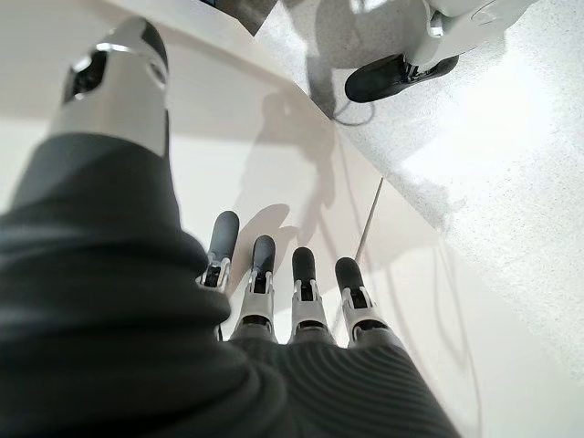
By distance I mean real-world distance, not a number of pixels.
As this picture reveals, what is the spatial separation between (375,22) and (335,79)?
12.4 centimetres

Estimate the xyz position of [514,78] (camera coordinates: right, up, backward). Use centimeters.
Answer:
(43.1, 25.1, -46.2)

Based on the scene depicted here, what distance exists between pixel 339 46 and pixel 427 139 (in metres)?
0.270

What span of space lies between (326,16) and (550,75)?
424mm

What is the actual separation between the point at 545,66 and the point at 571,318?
1.603 ft

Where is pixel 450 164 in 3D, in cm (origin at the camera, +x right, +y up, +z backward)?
(36.9, 11.5, -54.6)

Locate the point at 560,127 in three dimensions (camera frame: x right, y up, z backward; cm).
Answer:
(50.6, 16.3, -45.0)

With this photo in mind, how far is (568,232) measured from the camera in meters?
0.485

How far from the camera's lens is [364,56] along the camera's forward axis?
56.4 cm

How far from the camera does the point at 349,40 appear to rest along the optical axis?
1.858 feet

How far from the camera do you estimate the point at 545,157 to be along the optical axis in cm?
47.3

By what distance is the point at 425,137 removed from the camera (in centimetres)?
55.1

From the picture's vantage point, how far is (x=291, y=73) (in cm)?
63.3

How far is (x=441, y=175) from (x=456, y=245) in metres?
0.155

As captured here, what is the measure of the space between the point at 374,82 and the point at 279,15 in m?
0.279

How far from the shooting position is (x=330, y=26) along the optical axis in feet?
1.885

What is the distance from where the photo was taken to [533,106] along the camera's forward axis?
0.461 metres

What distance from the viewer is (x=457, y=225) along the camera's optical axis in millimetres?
570
